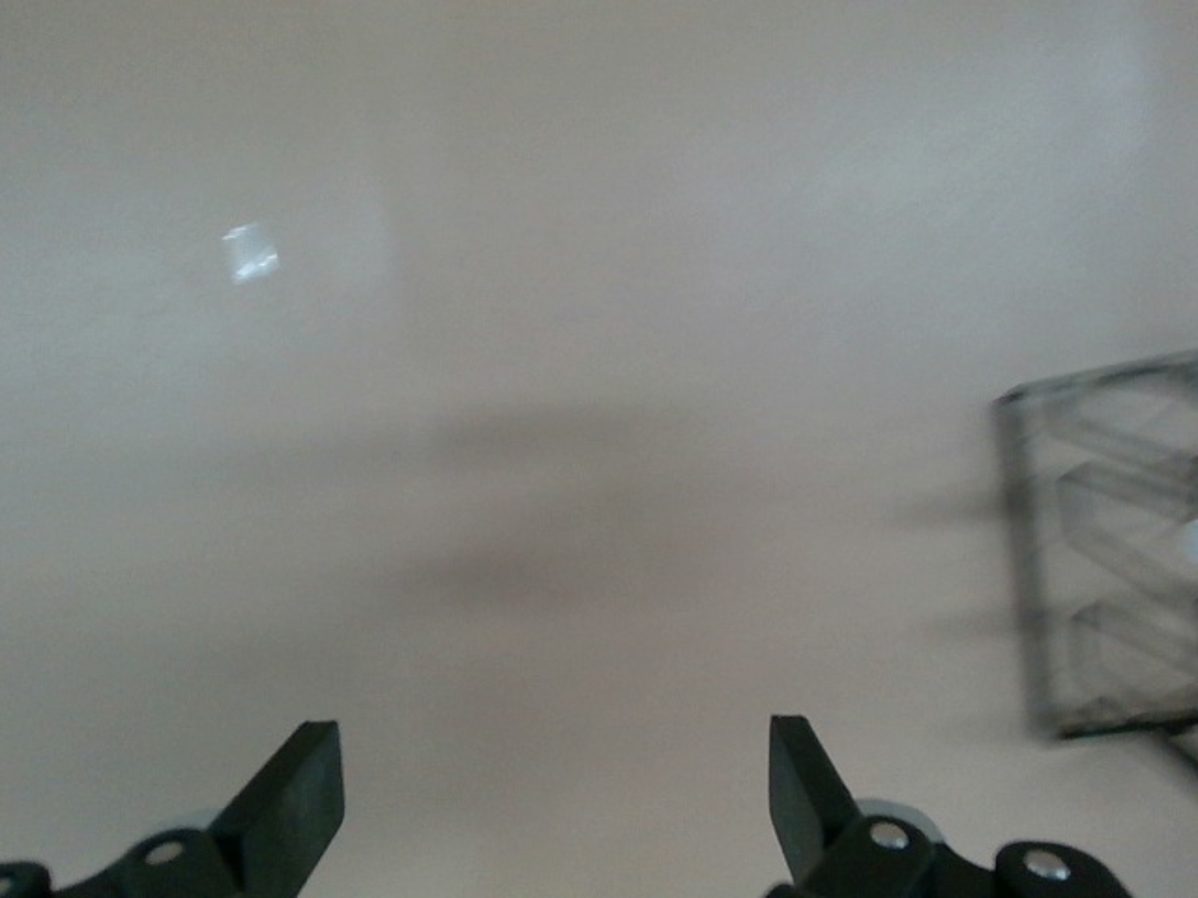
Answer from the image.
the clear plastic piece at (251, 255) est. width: 3.1 cm
